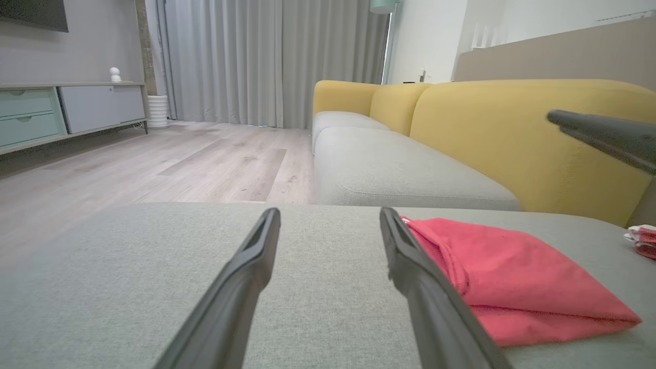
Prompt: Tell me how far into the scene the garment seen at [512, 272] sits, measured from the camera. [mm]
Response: 244

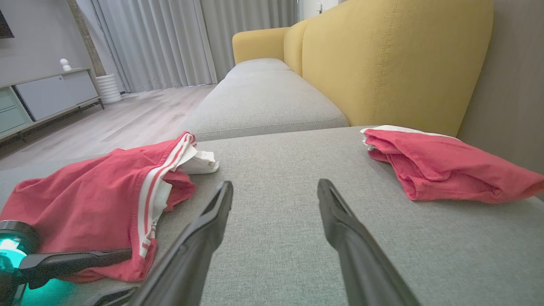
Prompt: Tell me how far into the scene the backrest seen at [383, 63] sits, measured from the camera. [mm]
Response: 520

